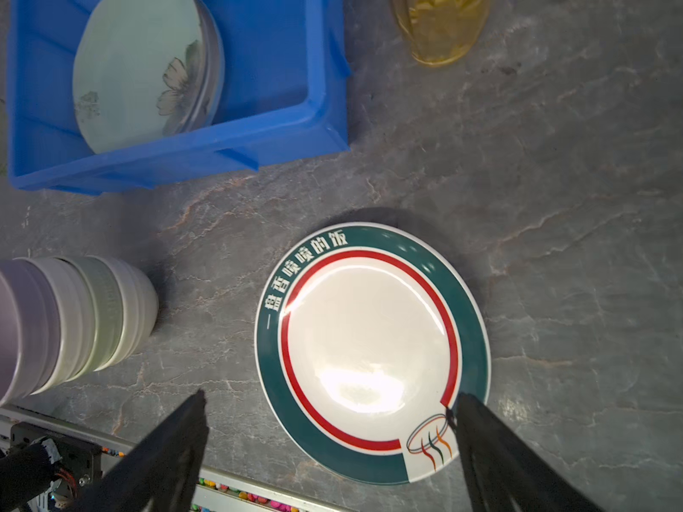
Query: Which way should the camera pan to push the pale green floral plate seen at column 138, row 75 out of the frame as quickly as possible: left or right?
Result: right
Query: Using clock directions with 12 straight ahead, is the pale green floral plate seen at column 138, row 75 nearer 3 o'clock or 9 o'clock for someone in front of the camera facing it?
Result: 3 o'clock
